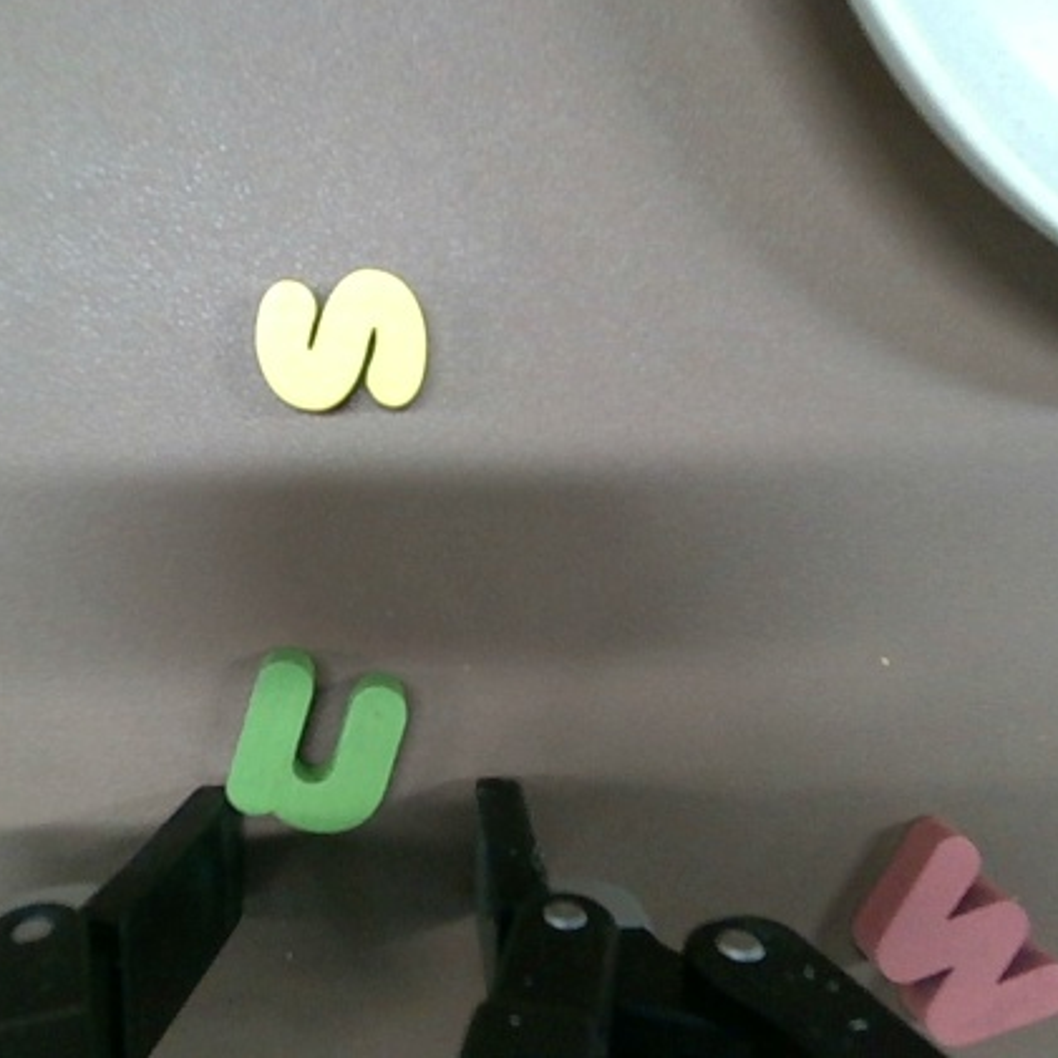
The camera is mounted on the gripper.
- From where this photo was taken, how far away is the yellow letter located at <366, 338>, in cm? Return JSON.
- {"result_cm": 14.1}
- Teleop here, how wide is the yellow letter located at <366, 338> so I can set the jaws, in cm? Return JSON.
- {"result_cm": 1.7}
